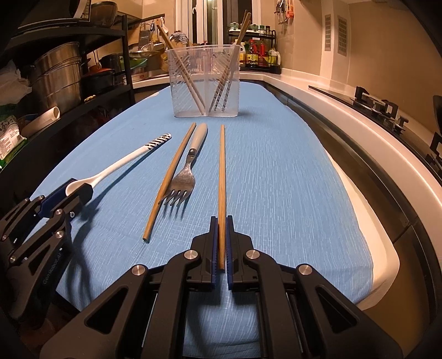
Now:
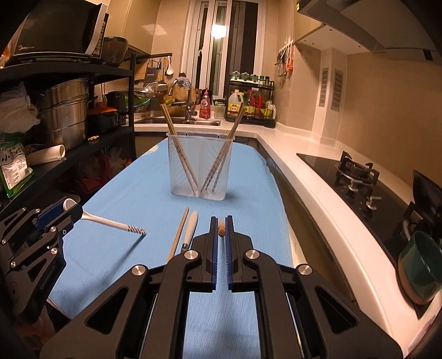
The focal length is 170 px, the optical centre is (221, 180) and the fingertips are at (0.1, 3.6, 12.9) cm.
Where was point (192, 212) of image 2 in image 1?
[200, 125]
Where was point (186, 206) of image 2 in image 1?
[193, 122]
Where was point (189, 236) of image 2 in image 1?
[198, 143]
